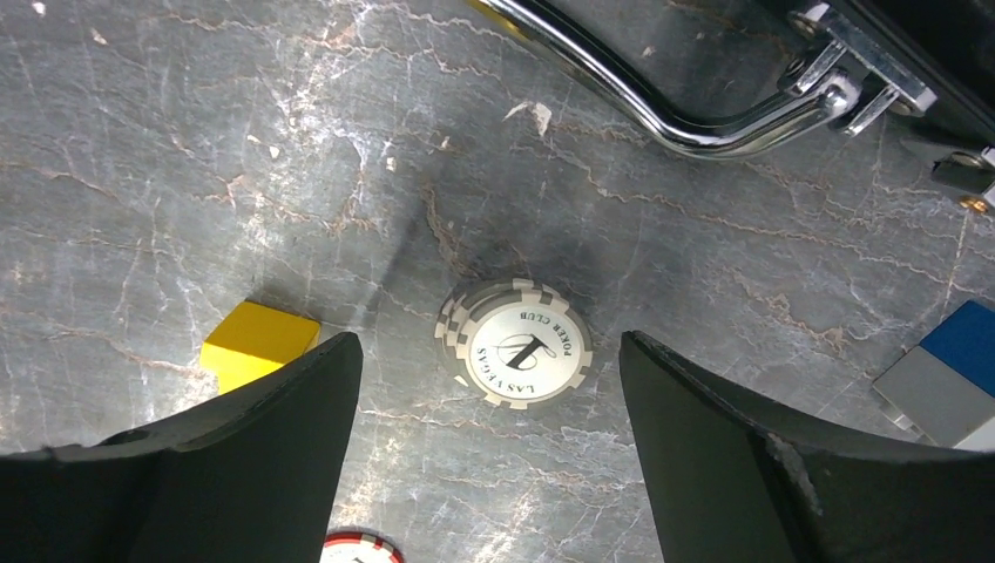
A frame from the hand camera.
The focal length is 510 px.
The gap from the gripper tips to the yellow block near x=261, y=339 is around 6.5 centimetres.
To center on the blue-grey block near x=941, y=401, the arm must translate right.
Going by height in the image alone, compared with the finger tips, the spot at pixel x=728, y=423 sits lower.
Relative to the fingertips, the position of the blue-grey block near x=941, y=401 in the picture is lower.
